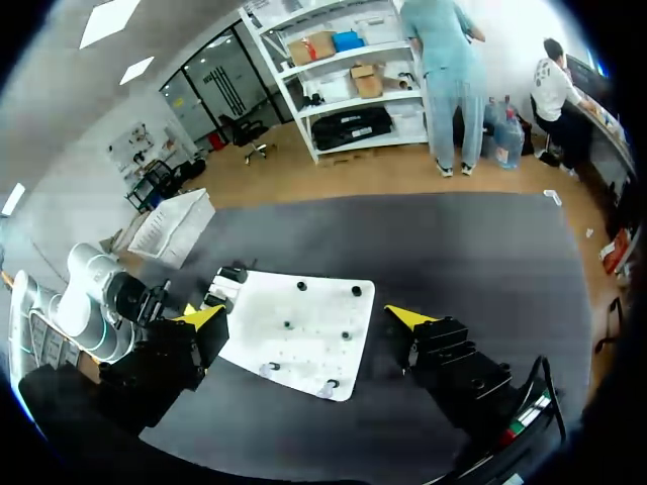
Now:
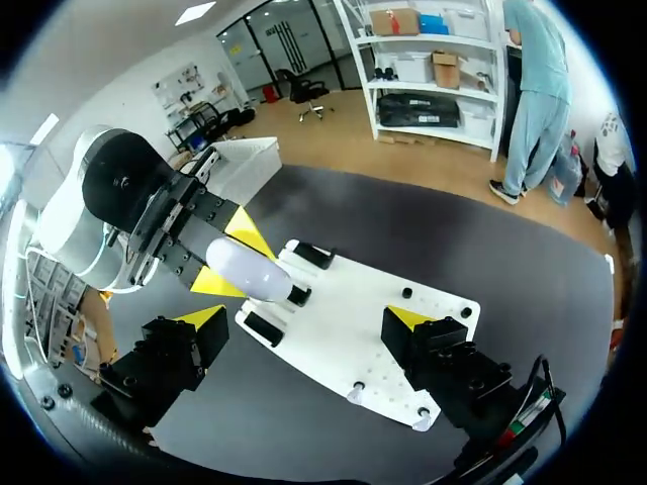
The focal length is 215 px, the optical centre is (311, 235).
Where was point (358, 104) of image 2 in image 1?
[296, 135]
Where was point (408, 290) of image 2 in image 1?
[301, 284]
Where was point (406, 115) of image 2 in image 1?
[340, 134]
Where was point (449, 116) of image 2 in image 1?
[381, 124]
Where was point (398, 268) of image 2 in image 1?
[297, 270]
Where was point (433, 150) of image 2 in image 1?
[372, 159]
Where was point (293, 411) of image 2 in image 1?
[236, 399]
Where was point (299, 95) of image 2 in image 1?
[241, 138]
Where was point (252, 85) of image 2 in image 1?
[198, 135]
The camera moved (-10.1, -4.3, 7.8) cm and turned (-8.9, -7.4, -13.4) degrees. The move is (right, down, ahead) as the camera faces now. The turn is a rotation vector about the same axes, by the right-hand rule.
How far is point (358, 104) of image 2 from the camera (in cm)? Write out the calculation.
Same point in image 1: (296, 135)
Lens distortion: too large to triangulate
Depth: about 251.3 cm
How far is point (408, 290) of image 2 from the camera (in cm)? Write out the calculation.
Same point in image 1: (301, 284)
Lens distortion: too large to triangulate
Depth: about 22.9 cm
